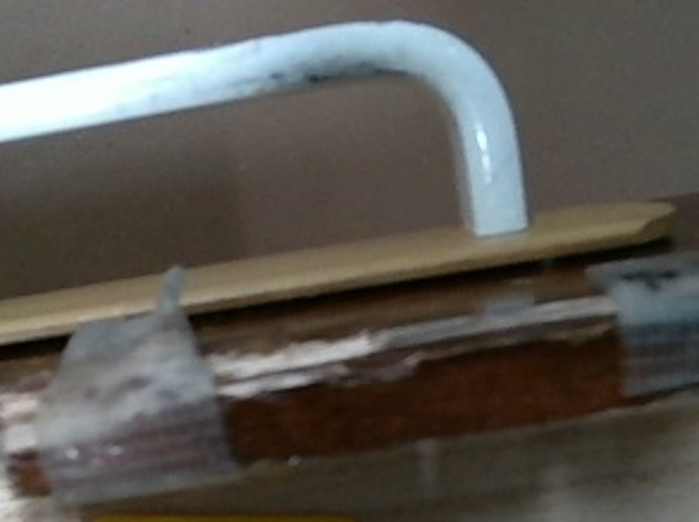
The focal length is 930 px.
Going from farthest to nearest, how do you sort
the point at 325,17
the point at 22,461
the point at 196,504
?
the point at 325,17
the point at 196,504
the point at 22,461

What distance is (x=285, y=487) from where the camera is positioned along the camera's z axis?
0.540 feet

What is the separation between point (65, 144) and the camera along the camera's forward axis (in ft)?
0.901

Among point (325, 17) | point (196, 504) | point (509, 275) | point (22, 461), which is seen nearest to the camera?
point (22, 461)

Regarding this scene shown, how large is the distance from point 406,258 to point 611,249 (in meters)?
0.025

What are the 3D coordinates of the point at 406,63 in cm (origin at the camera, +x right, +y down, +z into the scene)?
(0.7, -2.5, 12.1)

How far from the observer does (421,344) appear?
9.5 cm

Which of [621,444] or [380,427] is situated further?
[621,444]

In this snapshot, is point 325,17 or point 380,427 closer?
point 380,427

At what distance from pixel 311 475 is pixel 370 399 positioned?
0.076m

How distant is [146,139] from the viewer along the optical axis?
27.6 centimetres

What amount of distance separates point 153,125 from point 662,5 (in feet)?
0.485

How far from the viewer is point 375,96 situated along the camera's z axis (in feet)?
0.906

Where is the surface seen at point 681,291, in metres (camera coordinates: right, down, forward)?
(0.033, 0.003, 0.095)

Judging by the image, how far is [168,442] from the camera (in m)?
0.092

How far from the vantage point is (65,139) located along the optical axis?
274 millimetres

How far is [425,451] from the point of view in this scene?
6.46 inches

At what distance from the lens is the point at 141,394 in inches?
3.65

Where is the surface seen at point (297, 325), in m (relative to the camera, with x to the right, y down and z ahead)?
(-0.006, 0.007, 0.104)

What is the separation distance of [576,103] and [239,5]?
0.100 metres
